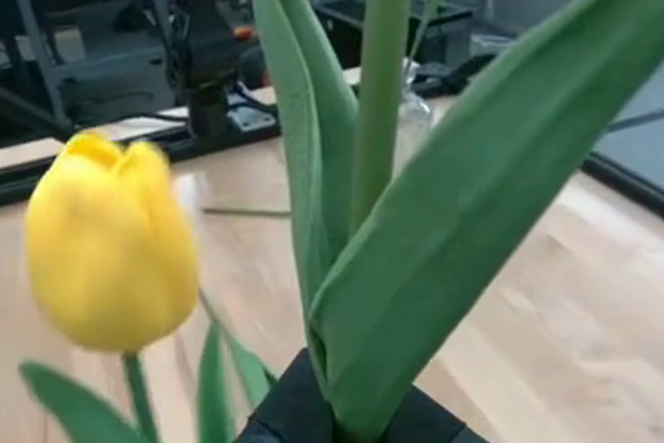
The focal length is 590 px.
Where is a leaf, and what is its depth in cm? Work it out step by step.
Pixel: (512, 138)
Edges: (449, 111), (556, 194)
Size in pixels = √((556 − 449)² + (194 − 111)²) = 135 px
Actual size ≈ 1.6 cm
Distance from the camera = focal length × actual size ÷ size in pixels = 590 × 1.6 ÷ 135 = 7.0 cm
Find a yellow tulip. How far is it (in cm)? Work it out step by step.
Pixel: (113, 271)
Edges: (26, 242), (193, 242)
Size in pixels = 193 − 26 = 167 px
Actual size ≈ 3.4 cm
Distance from the camera = focal length × actual size ÷ size in pixels = 590 × 3.4 ÷ 167 = 12.0 cm
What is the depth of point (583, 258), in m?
0.554
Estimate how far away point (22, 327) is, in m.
0.555
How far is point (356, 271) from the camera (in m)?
0.080
